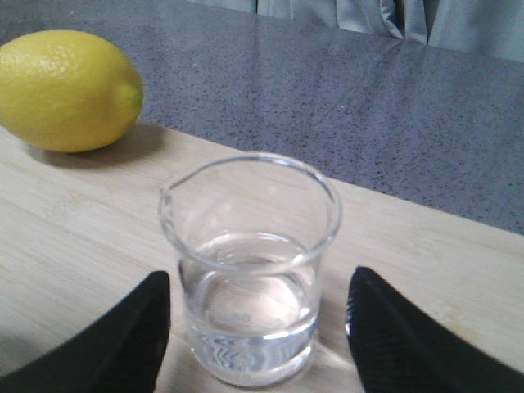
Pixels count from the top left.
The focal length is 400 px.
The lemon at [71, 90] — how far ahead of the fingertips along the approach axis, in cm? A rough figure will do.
10 cm

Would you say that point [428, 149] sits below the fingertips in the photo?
no

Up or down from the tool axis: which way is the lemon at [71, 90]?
up

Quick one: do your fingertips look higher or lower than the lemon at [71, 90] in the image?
lower

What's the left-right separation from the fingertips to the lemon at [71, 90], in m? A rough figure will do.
left by 0.09 m

